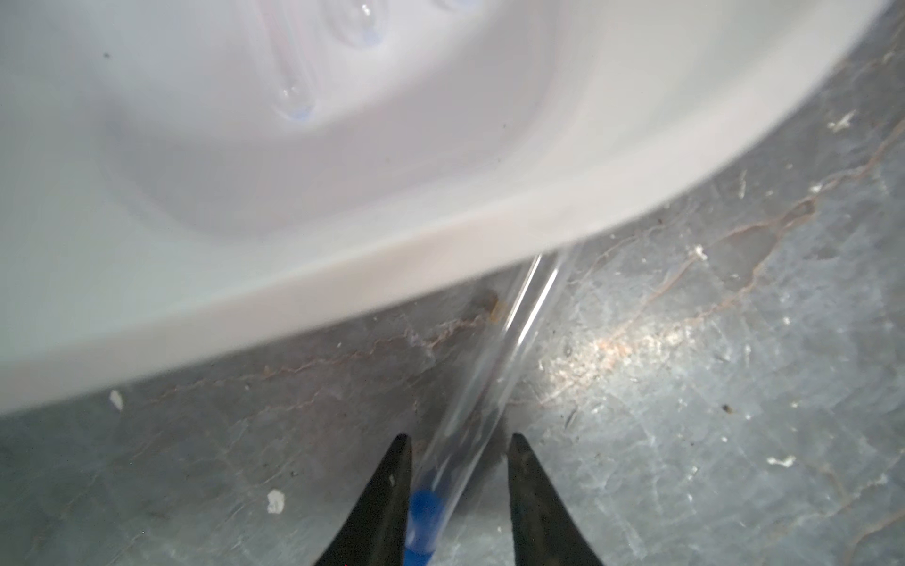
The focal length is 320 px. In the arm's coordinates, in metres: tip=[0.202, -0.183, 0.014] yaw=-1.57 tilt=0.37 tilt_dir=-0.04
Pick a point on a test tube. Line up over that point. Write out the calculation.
Test tube: at (495, 363)
Where the gripper would land: (456, 442)
Offset right in the image ≈ 0.012 m
Offset up in the image ≈ 0.024 m
Image right, in the arm's axes = (cos(yaw), sin(yaw)) = (cos(-1.57), sin(-1.57)) = (0.001, -1.000)
Image up, in the arm's axes = (-sin(yaw), cos(yaw)) = (1.000, 0.001)
Move = offset right × image right + offset up × image up = 0.012 × (0.001, -1.000) + 0.024 × (1.000, 0.001) = (0.024, -0.012) m
New position = tip + move = (0.202, -0.183) + (0.024, -0.012) = (0.226, -0.195) m
Length of the move = √(0.024² + (-0.012)²) = 0.027 m
Already lined up (within 0.02 m)? 0.027 ≥ 0.02, so no
